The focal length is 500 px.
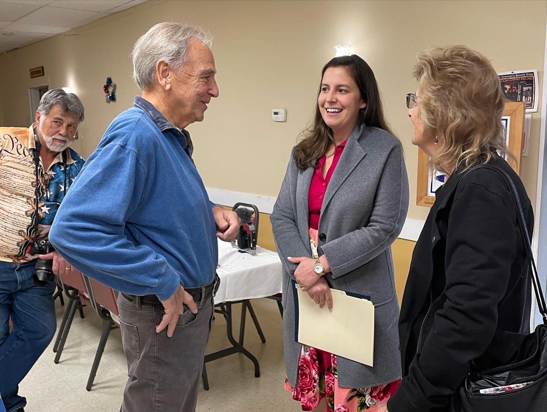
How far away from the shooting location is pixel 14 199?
2.32m

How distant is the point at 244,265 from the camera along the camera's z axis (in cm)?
298

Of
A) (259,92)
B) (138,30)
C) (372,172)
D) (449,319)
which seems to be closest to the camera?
(449,319)

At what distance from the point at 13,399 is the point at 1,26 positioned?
6.46 metres

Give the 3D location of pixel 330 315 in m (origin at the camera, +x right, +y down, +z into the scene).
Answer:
(0.21, 0.41, 1.85)

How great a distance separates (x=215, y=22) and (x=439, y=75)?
4.23 metres

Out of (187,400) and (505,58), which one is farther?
(505,58)

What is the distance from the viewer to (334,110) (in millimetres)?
1864

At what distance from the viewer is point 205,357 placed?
2.93 metres

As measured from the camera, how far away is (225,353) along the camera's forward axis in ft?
10.2

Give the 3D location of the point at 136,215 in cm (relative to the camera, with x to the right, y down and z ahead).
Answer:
(-38, 3, 139)

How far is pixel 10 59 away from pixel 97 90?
12.5 feet

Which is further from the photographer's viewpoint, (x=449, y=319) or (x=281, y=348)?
(x=281, y=348)

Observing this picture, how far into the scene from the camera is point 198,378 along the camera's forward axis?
166 cm

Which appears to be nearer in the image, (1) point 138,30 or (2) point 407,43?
(2) point 407,43

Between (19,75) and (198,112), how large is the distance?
30.7 ft

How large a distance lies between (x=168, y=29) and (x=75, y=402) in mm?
2233

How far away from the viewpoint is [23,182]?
91.9 inches

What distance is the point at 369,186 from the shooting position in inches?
70.7

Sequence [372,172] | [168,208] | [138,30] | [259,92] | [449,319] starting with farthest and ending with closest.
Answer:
[138,30], [259,92], [372,172], [168,208], [449,319]

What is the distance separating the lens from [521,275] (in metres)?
1.15

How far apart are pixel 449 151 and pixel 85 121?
7284 mm

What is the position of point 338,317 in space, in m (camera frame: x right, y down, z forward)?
(0.24, 0.41, 1.84)
